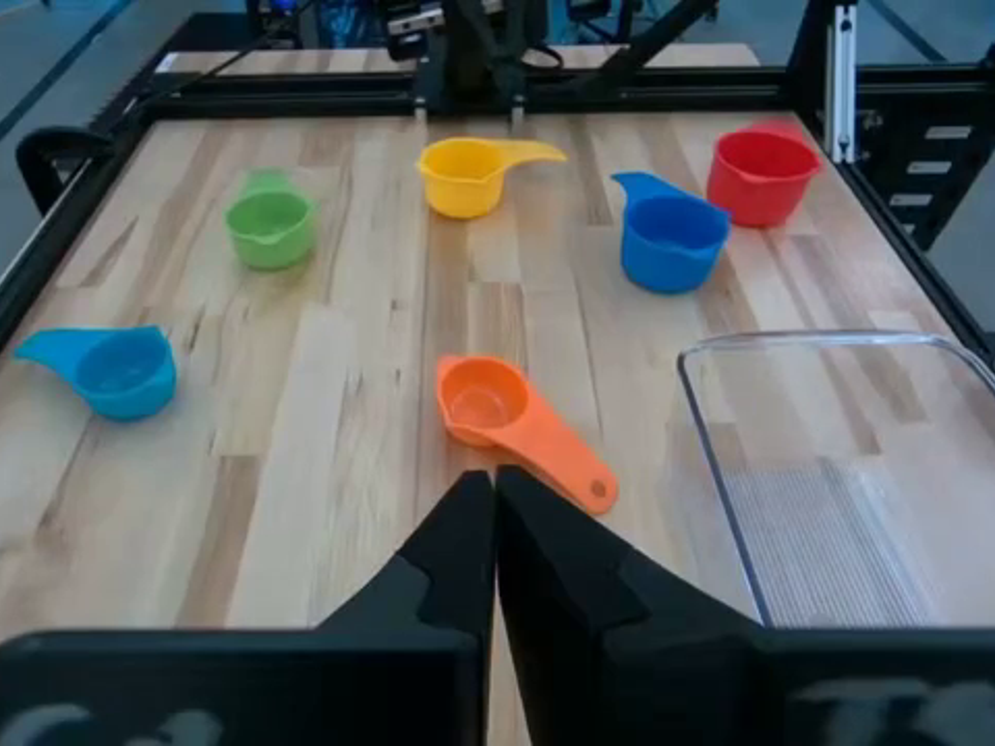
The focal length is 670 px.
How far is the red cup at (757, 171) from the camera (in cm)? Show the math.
Real size ~ 8.5 cm
Endpoints: (715, 147), (801, 196)
Size in pixels = sqrt((801 - 715)**2 + (196 - 147)**2) = 99 px
Depth = focal length * real size / size in pixels = 670 * 8.5 / 99 = 57.5 cm
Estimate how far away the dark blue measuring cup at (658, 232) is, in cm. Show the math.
Real size ~ 8.4 cm
Endpoints: (635, 280), (679, 189)
Size in pixels = sqrt((679 - 635)**2 + (280 - 189)**2) = 101 px
Depth = focal length * real size / size in pixels = 670 * 8.4 / 101 = 55.7 cm
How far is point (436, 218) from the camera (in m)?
0.615
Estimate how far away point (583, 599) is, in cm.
6.4
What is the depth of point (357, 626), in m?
0.058
